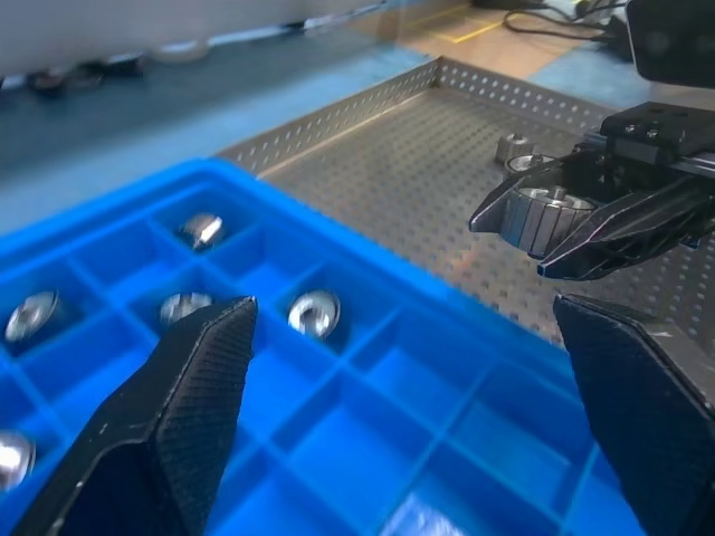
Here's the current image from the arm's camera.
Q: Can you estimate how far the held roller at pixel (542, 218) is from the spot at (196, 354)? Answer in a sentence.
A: That's roughly 14.1 cm.
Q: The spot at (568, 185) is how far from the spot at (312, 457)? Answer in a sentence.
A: I'd say 17.8 cm.
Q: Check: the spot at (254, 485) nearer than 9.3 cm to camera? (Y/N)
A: N
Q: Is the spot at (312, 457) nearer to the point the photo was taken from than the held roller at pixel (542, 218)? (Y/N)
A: N
